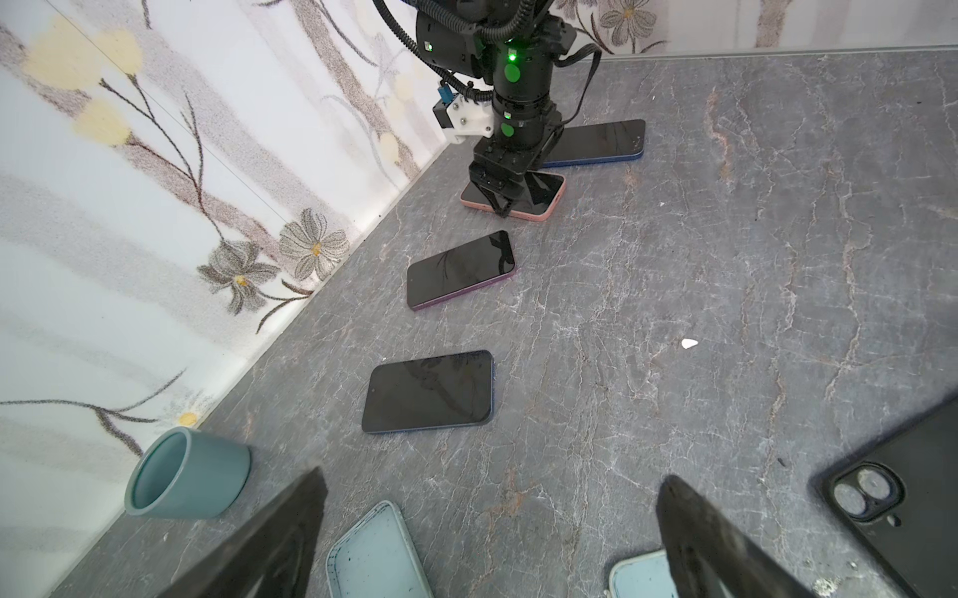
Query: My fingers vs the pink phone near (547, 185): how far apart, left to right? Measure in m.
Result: right: 0.08m
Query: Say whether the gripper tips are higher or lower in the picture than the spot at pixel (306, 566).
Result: higher
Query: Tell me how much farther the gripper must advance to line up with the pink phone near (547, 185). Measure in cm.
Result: 40cm
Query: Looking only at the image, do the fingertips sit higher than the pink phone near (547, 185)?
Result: no
